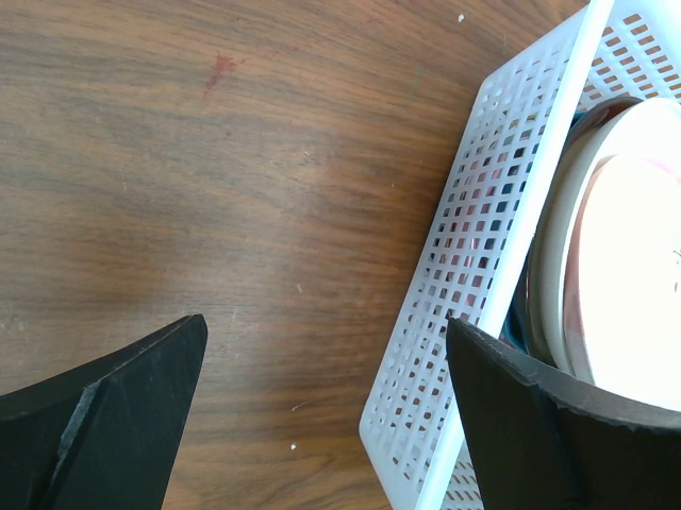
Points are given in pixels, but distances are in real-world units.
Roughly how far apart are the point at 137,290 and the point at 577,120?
261 mm

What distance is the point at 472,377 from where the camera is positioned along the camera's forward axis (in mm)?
118

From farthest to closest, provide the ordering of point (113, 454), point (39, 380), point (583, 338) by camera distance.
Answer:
point (583, 338)
point (39, 380)
point (113, 454)

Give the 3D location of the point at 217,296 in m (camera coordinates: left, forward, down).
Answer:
(0.070, 0.224, 0.021)

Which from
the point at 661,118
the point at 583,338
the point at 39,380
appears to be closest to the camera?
the point at 39,380

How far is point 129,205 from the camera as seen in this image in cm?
19.5

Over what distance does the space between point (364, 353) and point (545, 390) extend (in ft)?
0.671

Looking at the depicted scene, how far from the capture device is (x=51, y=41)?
0.565 feet

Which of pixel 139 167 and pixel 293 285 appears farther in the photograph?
pixel 293 285

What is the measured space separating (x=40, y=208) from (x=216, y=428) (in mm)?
143

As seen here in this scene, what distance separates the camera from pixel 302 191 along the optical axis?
9.48 inches

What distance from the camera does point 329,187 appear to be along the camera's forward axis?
0.250 m

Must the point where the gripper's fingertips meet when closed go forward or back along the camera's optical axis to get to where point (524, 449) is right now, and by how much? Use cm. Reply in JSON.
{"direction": "back", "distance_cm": 6.3}

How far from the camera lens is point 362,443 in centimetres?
29.1

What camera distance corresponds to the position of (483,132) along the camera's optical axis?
0.861 feet

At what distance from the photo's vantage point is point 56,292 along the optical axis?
7.29 inches

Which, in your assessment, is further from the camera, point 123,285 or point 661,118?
point 661,118

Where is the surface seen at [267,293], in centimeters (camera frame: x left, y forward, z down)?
(4.6, 23.8, 2.0)

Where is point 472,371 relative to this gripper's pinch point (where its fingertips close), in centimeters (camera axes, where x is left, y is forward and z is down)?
(-4.4, -3.1, 0.8)

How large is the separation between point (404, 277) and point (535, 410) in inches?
8.30

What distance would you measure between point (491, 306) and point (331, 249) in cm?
10.7

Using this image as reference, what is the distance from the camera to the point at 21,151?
0.172m

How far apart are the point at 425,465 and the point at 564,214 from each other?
0.142 meters

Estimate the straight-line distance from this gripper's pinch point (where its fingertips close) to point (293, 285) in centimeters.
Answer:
10.1

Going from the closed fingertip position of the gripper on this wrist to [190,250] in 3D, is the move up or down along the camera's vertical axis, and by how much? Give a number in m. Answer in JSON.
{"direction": "up", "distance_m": 0.029}

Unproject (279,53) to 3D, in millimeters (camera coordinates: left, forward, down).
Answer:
(37, 223, -111)
